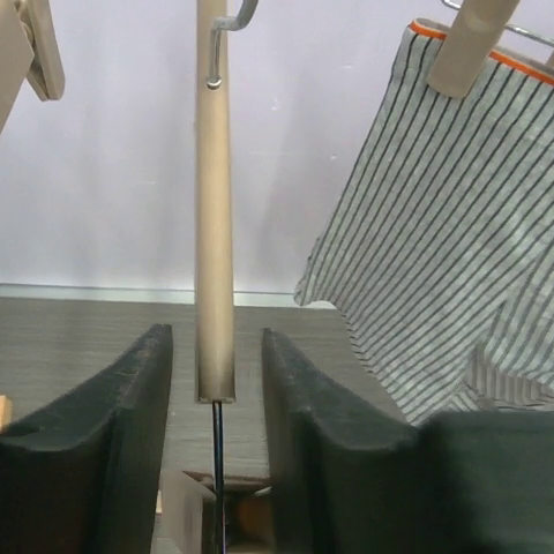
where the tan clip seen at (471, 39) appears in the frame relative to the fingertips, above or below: above
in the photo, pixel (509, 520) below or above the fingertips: below
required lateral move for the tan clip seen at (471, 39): right
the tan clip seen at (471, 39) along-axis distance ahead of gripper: 129 mm
